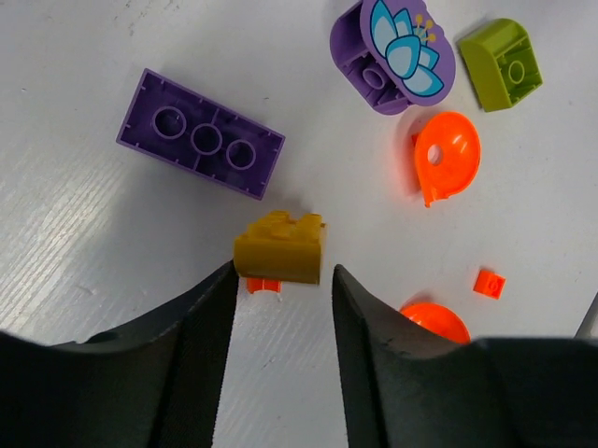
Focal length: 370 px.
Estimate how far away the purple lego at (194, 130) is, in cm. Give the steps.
Real size ≈ 6.3 cm
Edge pixels: (131, 105), (275, 164)
Size in pixels = √((275 − 131)² + (164 − 105)²) = 156 px
Depth = focal length × real size ÷ size in pixels = 370 × 6.3 ÷ 156 = 14.9 cm
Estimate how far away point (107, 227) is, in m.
0.163
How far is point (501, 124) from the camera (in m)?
0.244
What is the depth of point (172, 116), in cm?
14.9
